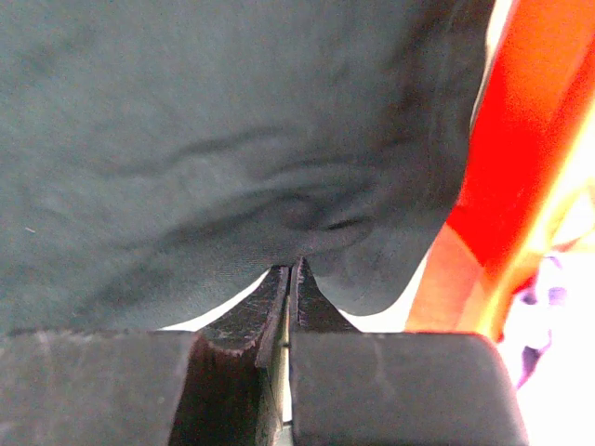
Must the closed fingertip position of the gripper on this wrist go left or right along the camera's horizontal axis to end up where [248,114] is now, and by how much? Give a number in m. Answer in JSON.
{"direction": "left", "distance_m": 0.020}

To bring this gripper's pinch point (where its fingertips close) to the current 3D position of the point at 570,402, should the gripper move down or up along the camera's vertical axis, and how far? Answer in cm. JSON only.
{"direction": "down", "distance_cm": 6.5}

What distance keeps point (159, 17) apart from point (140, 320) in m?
0.158

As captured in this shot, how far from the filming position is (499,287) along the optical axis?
0.138 metres

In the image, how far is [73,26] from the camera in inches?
5.34

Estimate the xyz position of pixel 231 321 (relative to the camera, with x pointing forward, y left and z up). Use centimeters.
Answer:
(8.4, 1.7, -2.3)

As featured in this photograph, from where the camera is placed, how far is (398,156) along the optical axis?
0.606 feet

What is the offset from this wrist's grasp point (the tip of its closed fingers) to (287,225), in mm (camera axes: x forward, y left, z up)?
(44, 4, 16)

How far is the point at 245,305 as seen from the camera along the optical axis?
9.5 cm

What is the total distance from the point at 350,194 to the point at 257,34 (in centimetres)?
8.7

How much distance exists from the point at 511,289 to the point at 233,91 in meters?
0.138

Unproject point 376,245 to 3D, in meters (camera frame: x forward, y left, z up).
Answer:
(0.208, -0.041, -0.014)

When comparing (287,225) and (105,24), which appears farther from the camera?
(287,225)

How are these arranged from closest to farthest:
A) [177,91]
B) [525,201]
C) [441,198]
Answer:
[525,201] → [177,91] → [441,198]

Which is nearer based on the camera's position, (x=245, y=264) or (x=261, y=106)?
(x=261, y=106)

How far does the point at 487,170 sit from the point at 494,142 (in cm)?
1.2

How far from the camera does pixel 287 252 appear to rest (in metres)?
0.198

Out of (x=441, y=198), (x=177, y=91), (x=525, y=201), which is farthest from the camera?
(x=441, y=198)

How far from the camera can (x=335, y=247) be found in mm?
203

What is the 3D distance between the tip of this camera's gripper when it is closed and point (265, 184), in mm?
52

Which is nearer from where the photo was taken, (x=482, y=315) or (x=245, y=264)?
(x=482, y=315)

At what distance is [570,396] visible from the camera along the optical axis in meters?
0.163

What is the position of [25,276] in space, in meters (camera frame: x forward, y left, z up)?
(0.191, 0.148, -0.029)

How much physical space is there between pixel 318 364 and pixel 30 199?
194 mm

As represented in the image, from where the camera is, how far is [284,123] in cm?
16.9

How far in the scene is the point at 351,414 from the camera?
29 mm

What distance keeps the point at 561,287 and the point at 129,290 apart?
205 millimetres
